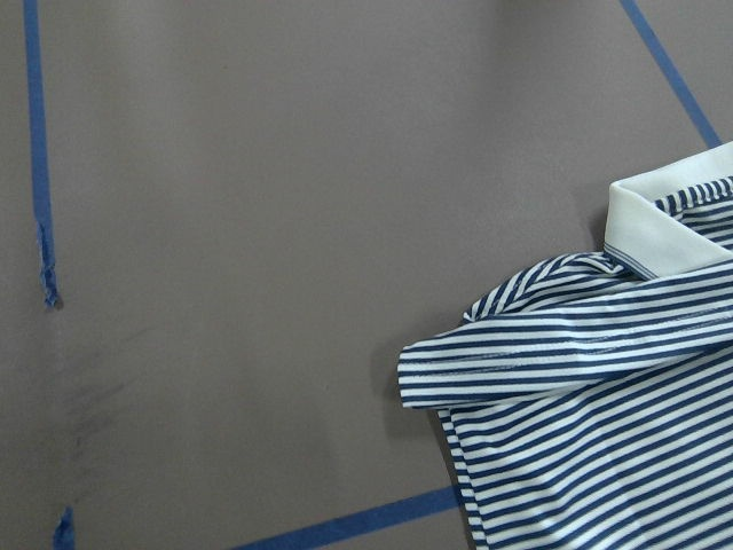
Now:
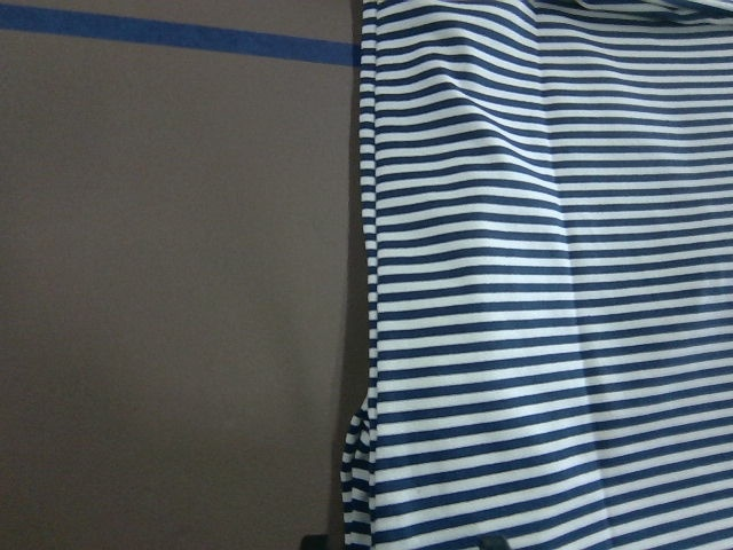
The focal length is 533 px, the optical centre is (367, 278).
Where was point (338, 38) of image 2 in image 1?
[439, 484]
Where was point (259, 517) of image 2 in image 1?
out of view
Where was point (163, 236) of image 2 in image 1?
out of view
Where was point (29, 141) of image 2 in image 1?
out of view
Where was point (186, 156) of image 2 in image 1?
out of view
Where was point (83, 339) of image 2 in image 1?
out of view
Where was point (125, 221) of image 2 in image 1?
out of view
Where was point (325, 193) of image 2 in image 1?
out of view
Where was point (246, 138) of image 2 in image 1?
out of view
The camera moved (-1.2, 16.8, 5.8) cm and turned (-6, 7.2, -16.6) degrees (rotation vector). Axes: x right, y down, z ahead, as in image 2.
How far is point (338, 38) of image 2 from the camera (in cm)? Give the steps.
Same point in image 1: (439, 484)
Lens distortion: small
Without the rotation = (439, 484) rotated by (6, -7.2, 16.6) degrees = (320, 424)
Shift in y = 424 − 38 = 386 px
Pixels from centre = 424 − 278 = 146 px
Depth = (focal length × move down − pixels from centre × move ahead) ÷ shift = (533 × 16.8 − 146 × 5.8) ÷ 386 = (8954.4 − 846.8) ÷ 386 = 8107.6 ÷ 386 = 21.0 cm
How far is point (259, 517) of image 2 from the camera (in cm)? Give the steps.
Same point in image 1: out of view, so can't triangulate
Depth ≈ 16.5 cm
